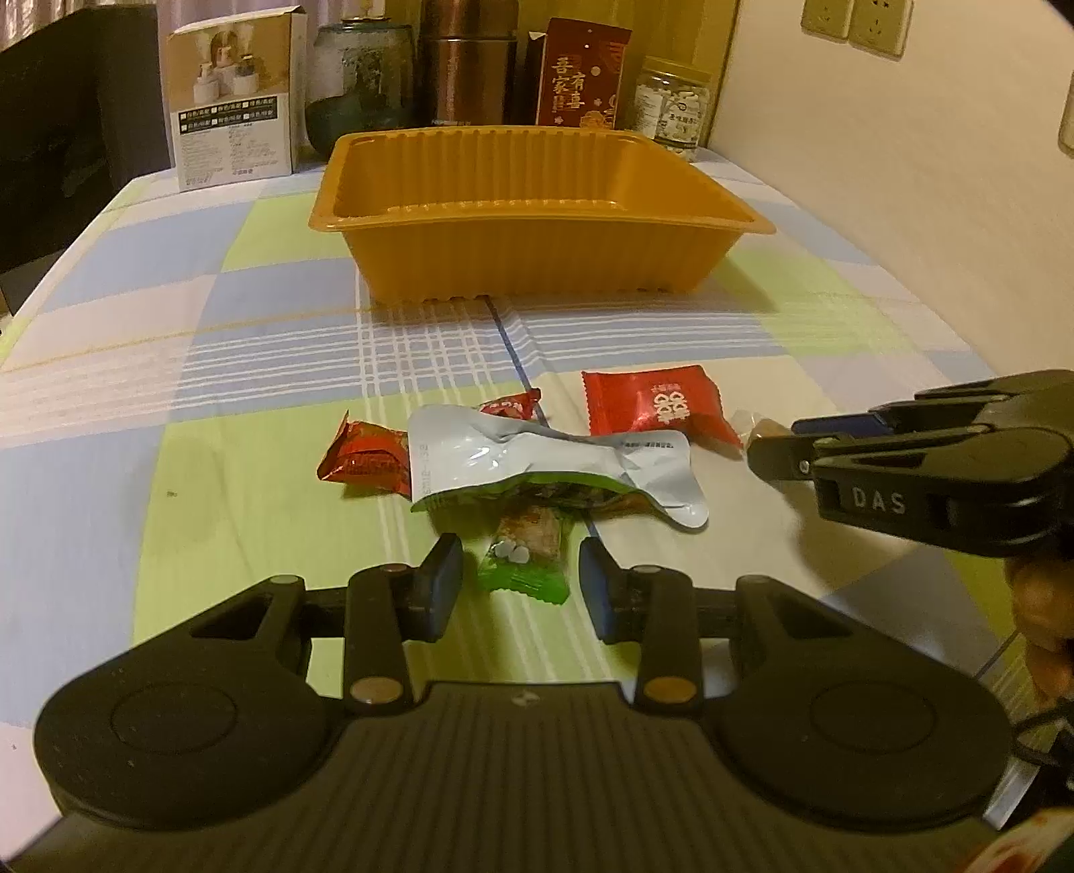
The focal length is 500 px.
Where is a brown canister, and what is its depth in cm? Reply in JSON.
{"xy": [466, 68], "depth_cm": 43.7}
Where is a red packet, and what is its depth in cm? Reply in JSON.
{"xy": [654, 406], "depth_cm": 20.6}
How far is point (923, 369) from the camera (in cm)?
30.5
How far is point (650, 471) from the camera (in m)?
0.181
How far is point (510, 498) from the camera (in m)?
0.180
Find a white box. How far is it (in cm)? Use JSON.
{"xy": [232, 101], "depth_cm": 35.4}
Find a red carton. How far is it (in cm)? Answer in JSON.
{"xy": [580, 73], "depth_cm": 47.9}
